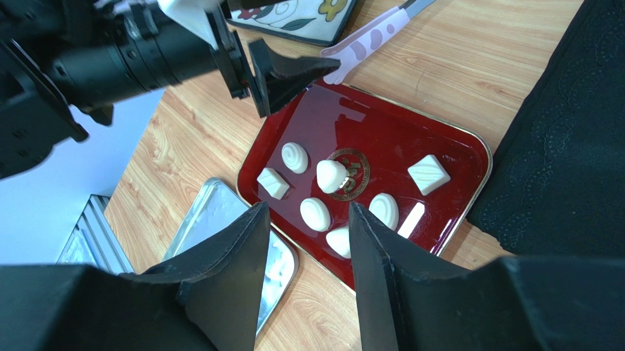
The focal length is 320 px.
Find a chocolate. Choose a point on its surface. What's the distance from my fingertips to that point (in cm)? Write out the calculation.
Where the fingertips would meet: pixel (307, 210), depth ≈ 14.9 cm
Chocolate: pixel (316, 214), depth ≈ 31.7 cm
Ahead = object depth - fingertip depth = 31.7 - 14.9 = 16.8 cm
Right of the fingertips ≈ 0.8 cm
Down from the fingertips ≈ 2.3 cm
Straight-line distance = √(ahead² + right² + down²) = √(16.8² + 0.8² + 2.3²) = 17.0 cm
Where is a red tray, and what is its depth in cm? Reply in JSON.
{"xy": [381, 135], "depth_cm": 30.9}
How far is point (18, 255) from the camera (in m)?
0.598
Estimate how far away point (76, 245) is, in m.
0.611
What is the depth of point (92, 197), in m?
0.617
